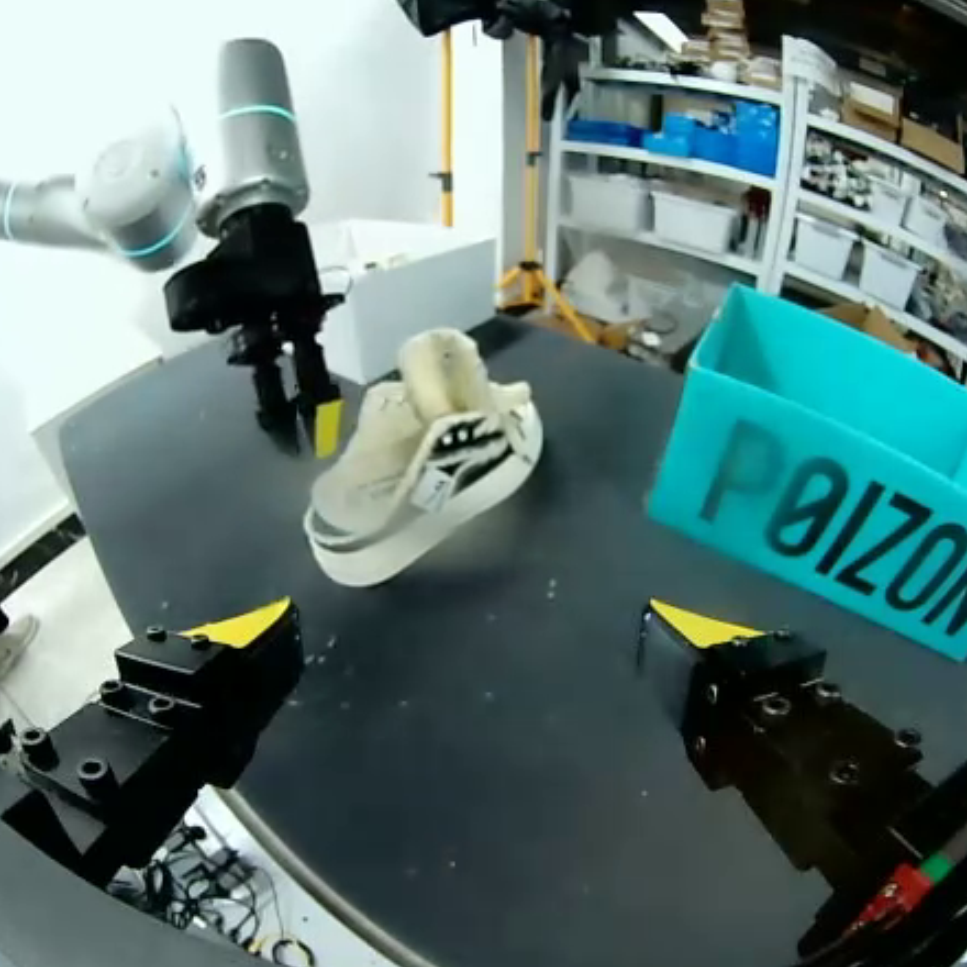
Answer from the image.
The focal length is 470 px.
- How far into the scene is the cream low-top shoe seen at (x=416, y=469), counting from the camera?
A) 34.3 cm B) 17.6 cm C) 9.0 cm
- A) 34.3 cm
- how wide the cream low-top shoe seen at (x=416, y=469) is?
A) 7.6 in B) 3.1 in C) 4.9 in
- C) 4.9 in
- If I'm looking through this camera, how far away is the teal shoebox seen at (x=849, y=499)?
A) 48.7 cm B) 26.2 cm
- B) 26.2 cm
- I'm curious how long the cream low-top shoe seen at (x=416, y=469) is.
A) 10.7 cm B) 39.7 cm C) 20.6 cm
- C) 20.6 cm
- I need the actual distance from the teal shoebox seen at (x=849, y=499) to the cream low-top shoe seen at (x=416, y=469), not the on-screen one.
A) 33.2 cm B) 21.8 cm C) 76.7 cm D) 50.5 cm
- A) 33.2 cm
